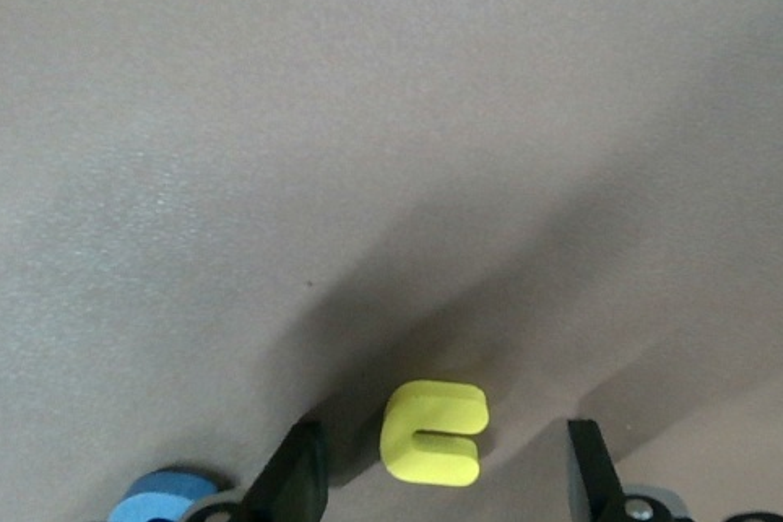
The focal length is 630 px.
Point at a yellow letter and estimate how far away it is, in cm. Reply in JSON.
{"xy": [434, 433], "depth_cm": 15.3}
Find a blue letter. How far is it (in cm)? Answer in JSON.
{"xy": [164, 501], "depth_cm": 14.6}
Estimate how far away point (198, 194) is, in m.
0.137
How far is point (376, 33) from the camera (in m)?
0.131
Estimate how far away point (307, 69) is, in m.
0.132
